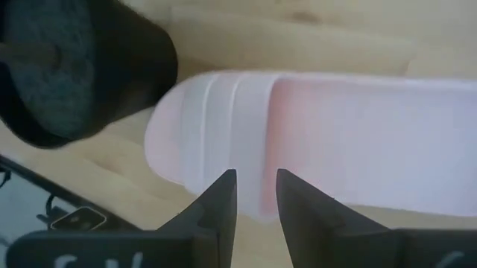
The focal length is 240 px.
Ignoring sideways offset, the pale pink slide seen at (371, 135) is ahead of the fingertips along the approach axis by 5 cm.
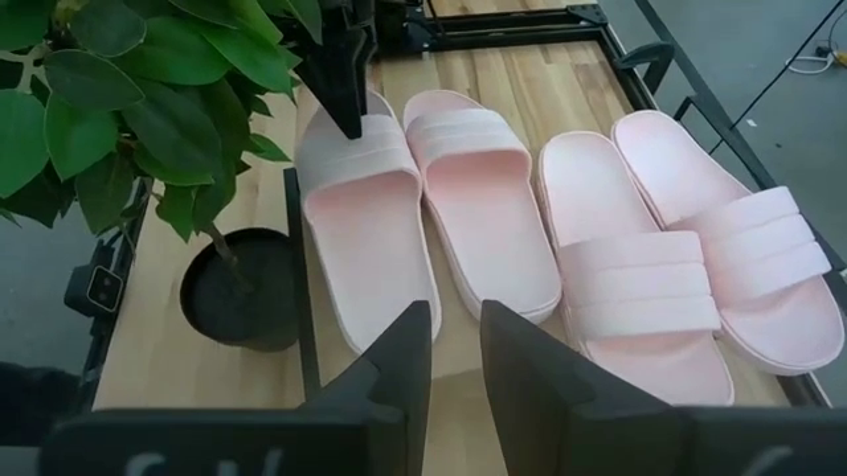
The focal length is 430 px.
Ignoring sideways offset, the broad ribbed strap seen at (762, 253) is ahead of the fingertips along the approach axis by 19 cm.
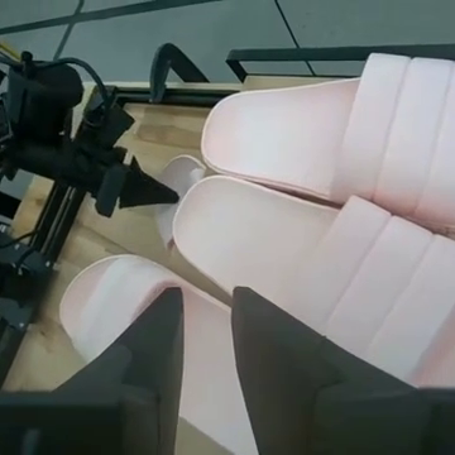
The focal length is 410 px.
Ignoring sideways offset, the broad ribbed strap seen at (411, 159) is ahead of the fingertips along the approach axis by 13 cm.
